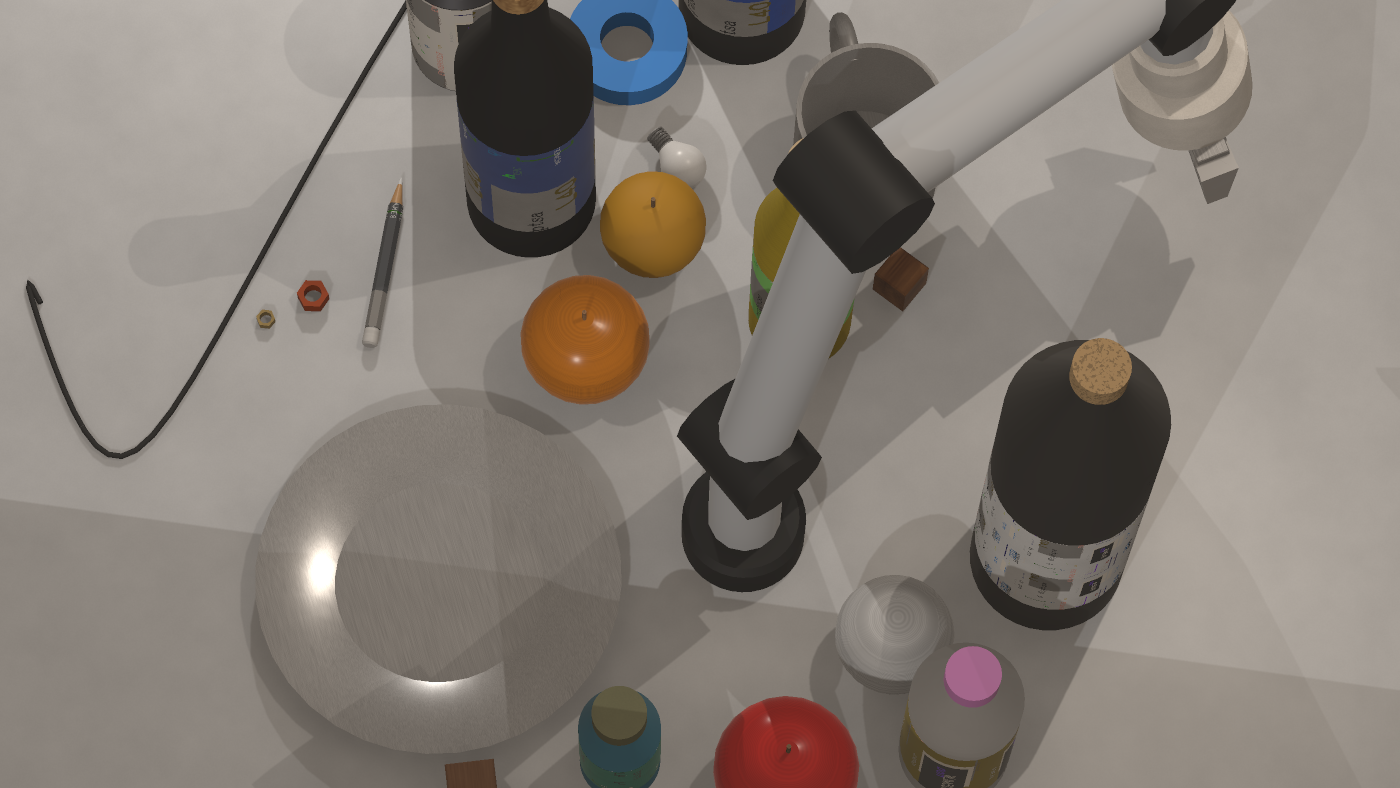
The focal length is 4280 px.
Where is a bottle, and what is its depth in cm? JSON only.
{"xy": [961, 718], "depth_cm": 227.7}
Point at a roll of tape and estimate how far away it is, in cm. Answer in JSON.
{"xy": [642, 71], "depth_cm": 252.3}
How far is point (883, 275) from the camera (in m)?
2.472
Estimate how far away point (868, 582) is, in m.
2.386
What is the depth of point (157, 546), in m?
2.438
